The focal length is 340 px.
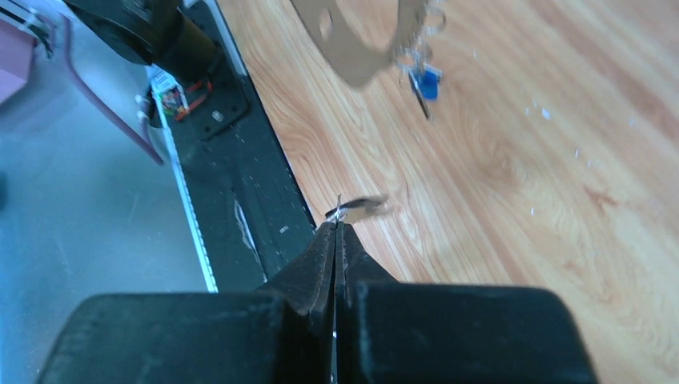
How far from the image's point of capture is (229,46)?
41.5 centimetres

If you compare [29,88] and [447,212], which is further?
[29,88]

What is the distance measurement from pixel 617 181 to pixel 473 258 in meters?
0.112

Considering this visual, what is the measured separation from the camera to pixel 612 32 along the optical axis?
10.35 inches

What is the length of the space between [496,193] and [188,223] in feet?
1.004

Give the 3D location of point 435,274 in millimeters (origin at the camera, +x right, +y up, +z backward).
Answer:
(78, -67, -272)

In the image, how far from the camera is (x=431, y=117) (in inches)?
11.89

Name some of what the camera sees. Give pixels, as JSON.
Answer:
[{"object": "keyring", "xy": [360, 40]}]

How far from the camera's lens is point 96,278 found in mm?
409

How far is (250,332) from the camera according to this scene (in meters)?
0.032

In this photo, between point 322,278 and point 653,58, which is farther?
point 653,58

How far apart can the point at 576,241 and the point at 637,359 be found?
0.256 feet

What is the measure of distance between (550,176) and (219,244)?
11.88 inches

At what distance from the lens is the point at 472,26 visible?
0.307 meters

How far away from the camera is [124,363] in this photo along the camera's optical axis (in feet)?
0.099

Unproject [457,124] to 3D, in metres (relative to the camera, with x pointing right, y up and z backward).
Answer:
(0.103, 0.056, -0.292)

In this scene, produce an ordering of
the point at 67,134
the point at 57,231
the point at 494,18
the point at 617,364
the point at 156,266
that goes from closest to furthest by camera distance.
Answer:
the point at 617,364 < the point at 494,18 < the point at 156,266 < the point at 57,231 < the point at 67,134

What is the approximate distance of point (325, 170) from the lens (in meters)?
0.330
